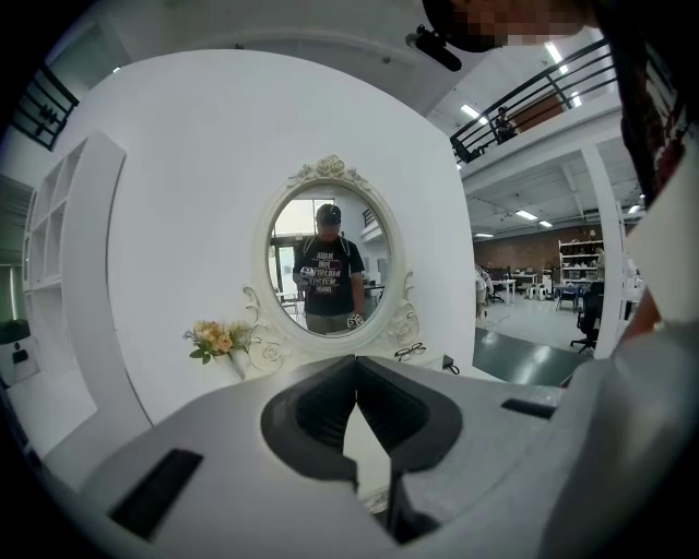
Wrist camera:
The actual distance between the surface at (447,271) and the surface at (423,252) is close to 0.18 meters.
Comparing how far the surface at (303,313) and the surface at (468,331) are from the camera, the farther is the surface at (468,331).
The distance between the lens and the surface at (447,271) is 0.73 meters.
The nearer to the camera, of the surface at (458,143) and the surface at (492,254), is the surface at (458,143).
The range from the camera to the surface at (423,252) is 0.67 meters.
From the viewpoint of this photo, the surface at (453,330) is 0.75 meters away.
